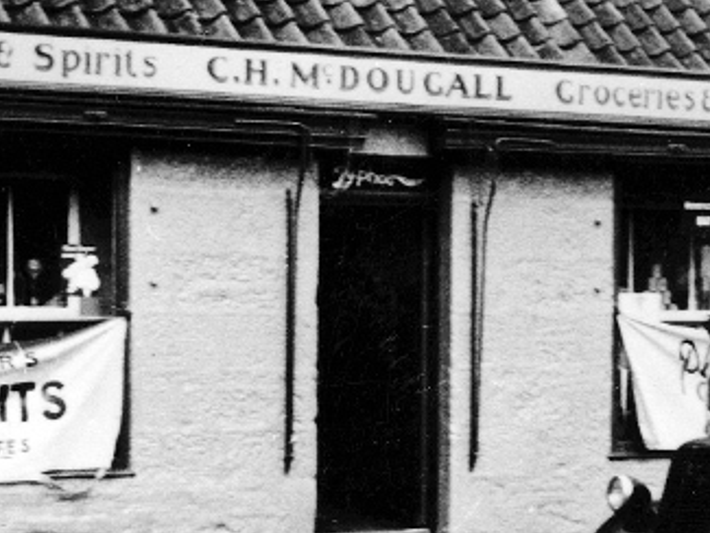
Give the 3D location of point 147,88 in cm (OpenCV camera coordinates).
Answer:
(-129, -111, 1078)

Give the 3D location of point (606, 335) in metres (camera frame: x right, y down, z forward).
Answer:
(1.79, 0.49, 12.16)

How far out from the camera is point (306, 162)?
446 inches

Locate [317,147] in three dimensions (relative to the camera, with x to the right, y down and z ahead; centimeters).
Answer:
(-24, -78, 1129)

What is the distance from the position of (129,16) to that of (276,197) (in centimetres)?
150

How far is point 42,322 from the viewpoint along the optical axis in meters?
11.0

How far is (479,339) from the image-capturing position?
38.7ft

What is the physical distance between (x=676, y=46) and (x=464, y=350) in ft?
9.41

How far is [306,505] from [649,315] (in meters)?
2.91

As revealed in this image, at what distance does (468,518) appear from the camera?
11797 millimetres

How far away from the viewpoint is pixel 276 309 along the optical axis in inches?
447

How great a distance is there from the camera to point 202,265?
11.2 meters

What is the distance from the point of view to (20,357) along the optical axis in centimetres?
1086

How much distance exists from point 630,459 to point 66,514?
4.03m

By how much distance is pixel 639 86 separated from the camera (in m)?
11.9

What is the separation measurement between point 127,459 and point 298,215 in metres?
1.93

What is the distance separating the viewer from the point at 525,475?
39.2ft

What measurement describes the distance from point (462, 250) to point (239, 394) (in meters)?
1.86
